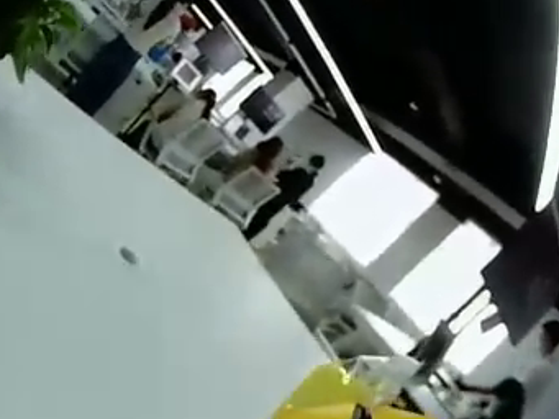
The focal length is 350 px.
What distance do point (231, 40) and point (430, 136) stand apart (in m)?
2.967

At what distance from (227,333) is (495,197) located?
443.3 cm

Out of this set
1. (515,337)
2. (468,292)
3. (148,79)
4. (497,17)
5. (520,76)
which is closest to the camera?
(515,337)

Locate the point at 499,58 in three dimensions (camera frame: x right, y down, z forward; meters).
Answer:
(1.747, -1.354, 2.306)

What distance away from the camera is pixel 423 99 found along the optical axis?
383.2 centimetres

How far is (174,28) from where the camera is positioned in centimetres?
243.5

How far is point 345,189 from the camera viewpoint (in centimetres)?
613.4

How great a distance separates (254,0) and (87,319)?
20.135 feet

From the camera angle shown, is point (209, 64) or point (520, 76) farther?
point (209, 64)

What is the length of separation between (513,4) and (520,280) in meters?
2.080

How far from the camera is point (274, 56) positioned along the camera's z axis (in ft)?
22.390

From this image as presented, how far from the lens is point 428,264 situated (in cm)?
489.2

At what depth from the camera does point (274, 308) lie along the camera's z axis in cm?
100.8

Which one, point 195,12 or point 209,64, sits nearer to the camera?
point 209,64

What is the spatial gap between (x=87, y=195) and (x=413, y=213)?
17.725 ft

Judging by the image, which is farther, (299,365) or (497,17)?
(497,17)

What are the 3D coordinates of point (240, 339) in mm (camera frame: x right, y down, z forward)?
(-89, 263, 681)

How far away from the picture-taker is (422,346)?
1.022 m

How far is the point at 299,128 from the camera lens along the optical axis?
23.773 feet

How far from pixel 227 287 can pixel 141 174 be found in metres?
0.425

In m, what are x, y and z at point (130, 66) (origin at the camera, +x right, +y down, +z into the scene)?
(-1.242, -1.132, 2.428)

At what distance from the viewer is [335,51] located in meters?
4.590

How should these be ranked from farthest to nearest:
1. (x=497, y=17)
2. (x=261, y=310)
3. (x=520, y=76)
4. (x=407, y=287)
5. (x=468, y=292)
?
(x=407, y=287) > (x=468, y=292) > (x=520, y=76) > (x=497, y=17) > (x=261, y=310)
